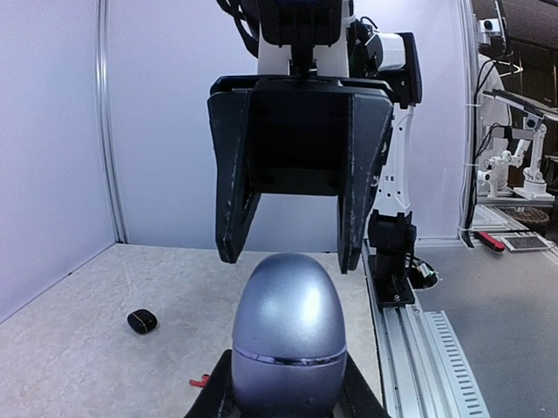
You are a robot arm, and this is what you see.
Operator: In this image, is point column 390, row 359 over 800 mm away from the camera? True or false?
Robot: false
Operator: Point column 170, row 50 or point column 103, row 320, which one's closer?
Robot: point column 103, row 320
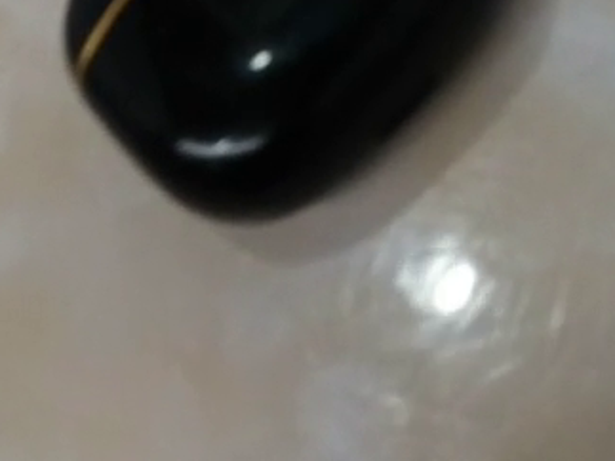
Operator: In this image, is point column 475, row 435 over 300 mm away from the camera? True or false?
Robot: false
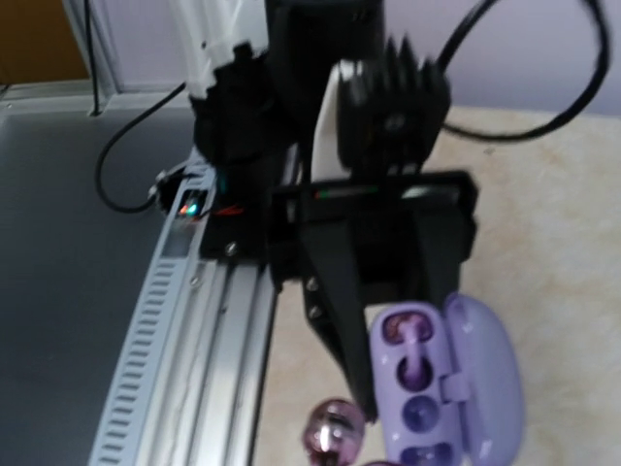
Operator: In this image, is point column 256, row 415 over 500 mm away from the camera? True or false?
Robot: false
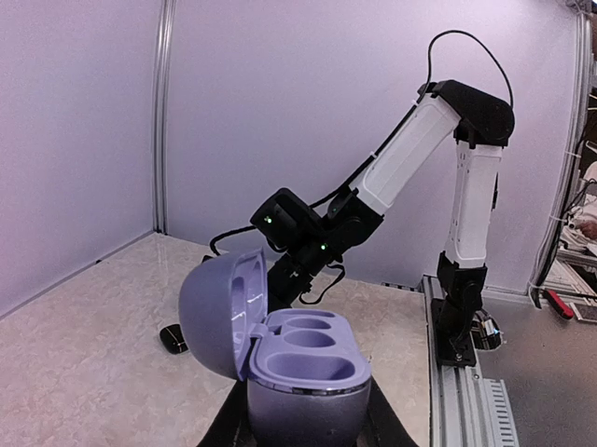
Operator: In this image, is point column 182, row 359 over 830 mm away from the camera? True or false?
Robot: false
